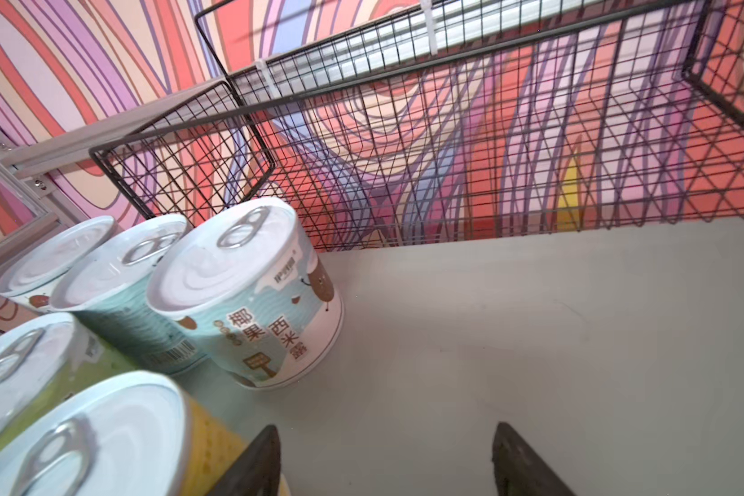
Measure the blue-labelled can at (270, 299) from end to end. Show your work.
True size ≈ 9.4 cm
Endpoints: (191, 232), (329, 349)
Size in the image = √((329 − 191)² + (349 − 232)²) = 181 px
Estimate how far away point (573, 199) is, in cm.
33.8
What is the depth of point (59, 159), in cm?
40.7
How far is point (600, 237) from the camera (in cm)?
16.1
